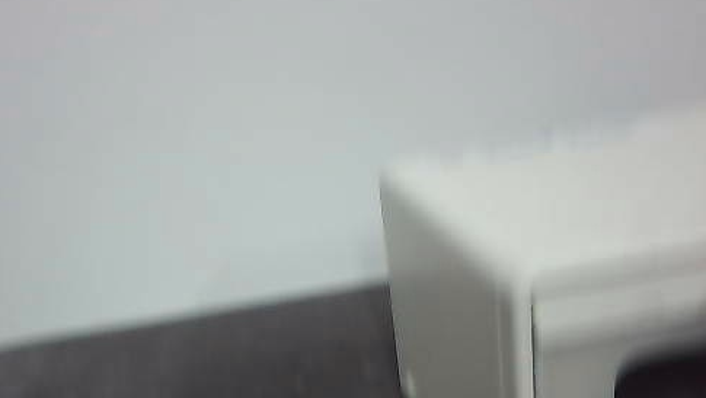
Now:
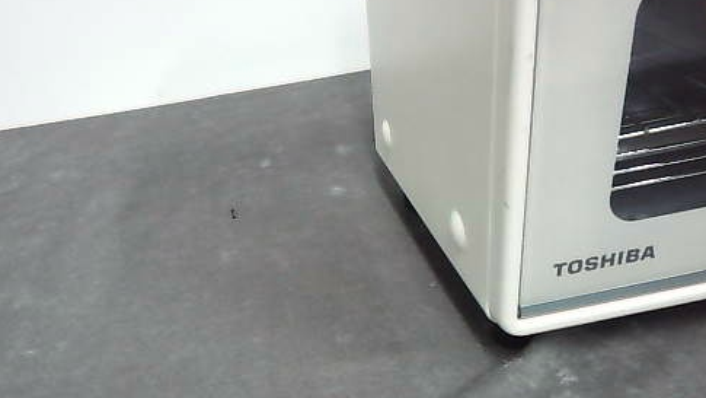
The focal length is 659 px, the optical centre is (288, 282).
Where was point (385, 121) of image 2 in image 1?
[408, 373]
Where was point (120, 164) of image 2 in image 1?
[165, 379]
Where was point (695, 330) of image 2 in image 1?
out of view
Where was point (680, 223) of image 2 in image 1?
out of view
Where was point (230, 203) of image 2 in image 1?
out of view
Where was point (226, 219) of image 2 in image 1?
out of view
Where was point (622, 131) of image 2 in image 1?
out of view
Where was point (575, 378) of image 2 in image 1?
out of view
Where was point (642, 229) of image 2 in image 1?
out of view
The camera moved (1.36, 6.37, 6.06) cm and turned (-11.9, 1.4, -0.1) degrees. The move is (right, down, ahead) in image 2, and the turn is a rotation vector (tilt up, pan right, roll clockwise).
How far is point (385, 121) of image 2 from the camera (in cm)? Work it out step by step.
Match in image 1: (408, 373)
Lens distortion: small
Corrected for the turn = (408, 373) rotated by (11.9, -1.4, 0.1) degrees = (391, 236)
Disparity in y = 236 − 121 = 115 px
Pixels from centre = 236 − 282 = -46 px
Depth = (focal length × move down − pixels from centre × move ahead) / disparity = (659 × 6.37 − (-46) × 6.06) / 115 = (4197.83 − (-278.76)) / 115 = 4476.59 / 115 = 38.9 cm
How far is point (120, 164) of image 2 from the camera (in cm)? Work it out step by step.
Match in image 1: (165, 379)
Lens distortion: small
Corrected for the turn = (165, 379) rotated by (11.9, -1.4, 0.1) degrees = (149, 241)
Disparity in y = 241 − 164 = 77 px
Pixels from centre = 241 − 282 = -41 px
Depth = (focal length × move down − pixels from centre × move ahead) / disparity = (659 × 6.37 − (-41) × 6.06) / 77 = (4197.83 − (-248.46)) / 77 = 4446.29 / 77 = 57.7 cm
